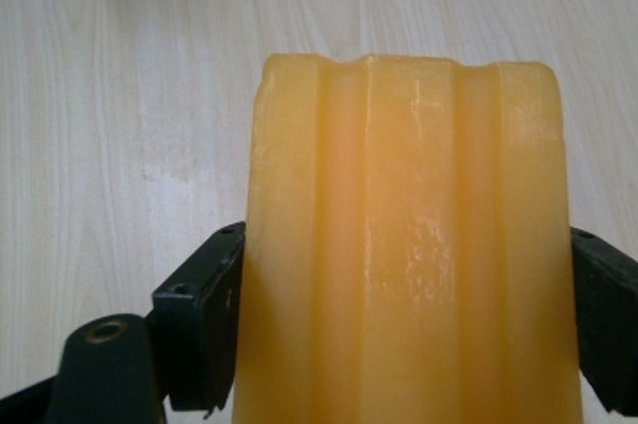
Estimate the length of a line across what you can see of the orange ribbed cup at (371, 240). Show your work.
True size ~ 6.7 cm
Endpoints: (246, 240), (569, 240)
Size in pixels = 569 - 246 = 323 px
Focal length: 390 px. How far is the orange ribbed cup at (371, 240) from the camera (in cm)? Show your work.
Distance from the camera = focal length * true size / size in pixels = 390 * 6.7 / 323 = 8.1 cm
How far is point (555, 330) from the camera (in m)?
0.077
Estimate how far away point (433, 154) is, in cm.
8.1
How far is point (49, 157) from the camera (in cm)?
24.7
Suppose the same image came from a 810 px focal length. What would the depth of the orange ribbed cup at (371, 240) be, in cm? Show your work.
Distance from the camera = focal length * true size / size in pixels = 810 * 6.7 / 323 = 16.8 cm
